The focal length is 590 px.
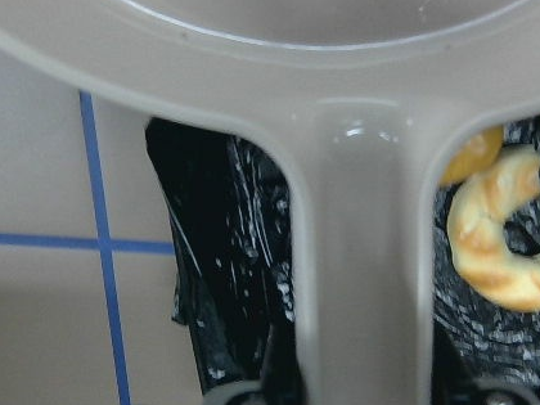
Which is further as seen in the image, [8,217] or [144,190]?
[8,217]

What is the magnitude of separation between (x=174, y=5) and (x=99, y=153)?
28.3 cm

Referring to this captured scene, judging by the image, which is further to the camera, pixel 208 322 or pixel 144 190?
pixel 144 190

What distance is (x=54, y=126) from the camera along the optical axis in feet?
1.469

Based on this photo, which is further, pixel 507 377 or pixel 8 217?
pixel 8 217

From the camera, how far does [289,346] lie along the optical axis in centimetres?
13.4

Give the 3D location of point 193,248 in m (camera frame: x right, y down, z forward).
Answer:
(-0.048, 0.029, 0.375)

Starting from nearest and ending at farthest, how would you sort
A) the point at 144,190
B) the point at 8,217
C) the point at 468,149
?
the point at 468,149, the point at 144,190, the point at 8,217

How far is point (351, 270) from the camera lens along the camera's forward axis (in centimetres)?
13.5

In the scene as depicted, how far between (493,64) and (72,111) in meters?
0.353

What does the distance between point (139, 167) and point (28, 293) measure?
14.1 centimetres

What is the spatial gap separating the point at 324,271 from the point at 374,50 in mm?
73

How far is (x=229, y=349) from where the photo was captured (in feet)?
1.265

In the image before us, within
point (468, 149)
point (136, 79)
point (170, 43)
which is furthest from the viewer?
point (468, 149)

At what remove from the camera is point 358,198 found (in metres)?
0.135

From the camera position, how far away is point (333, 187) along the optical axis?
5.32 inches

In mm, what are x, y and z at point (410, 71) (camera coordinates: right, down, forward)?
(37, -35, 157)

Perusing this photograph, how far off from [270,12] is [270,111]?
52mm

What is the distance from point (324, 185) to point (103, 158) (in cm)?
33.6

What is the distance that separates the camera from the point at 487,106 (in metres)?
0.134

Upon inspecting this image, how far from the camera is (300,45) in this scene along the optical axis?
0.177 metres

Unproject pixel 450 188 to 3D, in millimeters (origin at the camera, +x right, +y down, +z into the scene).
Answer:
(110, -9, 355)

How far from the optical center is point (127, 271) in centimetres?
45.3
